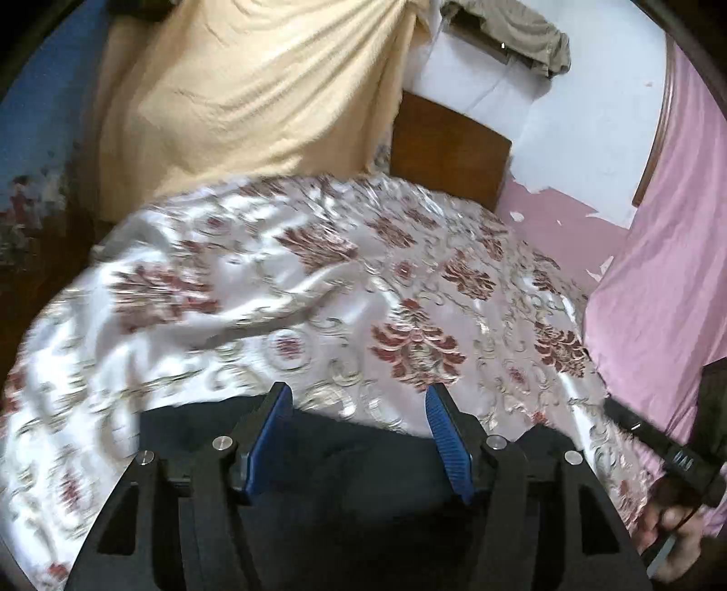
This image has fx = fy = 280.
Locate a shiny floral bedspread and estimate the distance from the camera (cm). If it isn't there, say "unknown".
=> <355, 291>, 44.9 centimeters
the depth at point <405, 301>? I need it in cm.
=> 47.8
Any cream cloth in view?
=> Yes.
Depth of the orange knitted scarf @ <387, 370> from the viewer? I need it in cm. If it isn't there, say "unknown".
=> unknown
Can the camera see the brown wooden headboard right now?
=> Yes.
